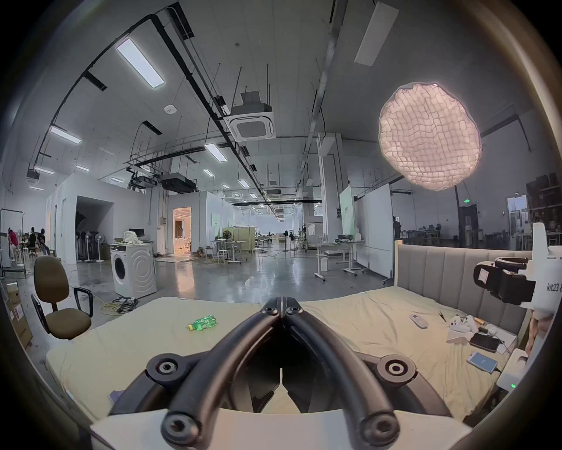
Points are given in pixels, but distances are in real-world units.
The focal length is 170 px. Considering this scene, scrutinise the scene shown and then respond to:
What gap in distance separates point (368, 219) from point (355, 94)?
4.038 meters

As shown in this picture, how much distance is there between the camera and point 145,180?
5.513 metres

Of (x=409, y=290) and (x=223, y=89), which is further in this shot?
(x=223, y=89)

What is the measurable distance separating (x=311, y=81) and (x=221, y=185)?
583.5 cm

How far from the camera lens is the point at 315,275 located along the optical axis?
3.570m

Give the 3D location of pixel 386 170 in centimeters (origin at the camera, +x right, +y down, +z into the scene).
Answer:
(547.4, -287.0, 729.0)

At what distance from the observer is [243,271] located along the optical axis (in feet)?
14.163

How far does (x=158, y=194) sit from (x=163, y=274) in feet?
14.578

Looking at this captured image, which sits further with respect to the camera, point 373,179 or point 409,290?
point 373,179

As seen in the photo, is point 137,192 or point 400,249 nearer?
point 400,249

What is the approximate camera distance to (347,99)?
13.587ft

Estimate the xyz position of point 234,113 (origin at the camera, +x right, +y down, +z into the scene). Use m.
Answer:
(-0.947, -2.262, 2.800)

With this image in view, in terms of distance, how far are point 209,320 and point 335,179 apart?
649.1cm

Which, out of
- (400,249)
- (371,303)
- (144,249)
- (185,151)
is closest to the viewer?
(371,303)

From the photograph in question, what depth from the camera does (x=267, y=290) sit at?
9.382 ft

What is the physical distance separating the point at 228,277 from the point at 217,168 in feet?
18.485

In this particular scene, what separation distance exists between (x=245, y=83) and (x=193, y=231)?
6079mm

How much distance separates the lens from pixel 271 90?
156.32 inches

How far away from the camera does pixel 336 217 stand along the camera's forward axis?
6.068m

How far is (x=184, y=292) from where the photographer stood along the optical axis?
8.395ft

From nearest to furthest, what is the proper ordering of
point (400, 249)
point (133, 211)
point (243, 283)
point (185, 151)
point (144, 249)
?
1. point (400, 249)
2. point (144, 249)
3. point (243, 283)
4. point (185, 151)
5. point (133, 211)

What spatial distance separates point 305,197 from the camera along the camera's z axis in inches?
304.75

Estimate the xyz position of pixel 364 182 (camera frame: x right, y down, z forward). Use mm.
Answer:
(4125, -2130, 7430)
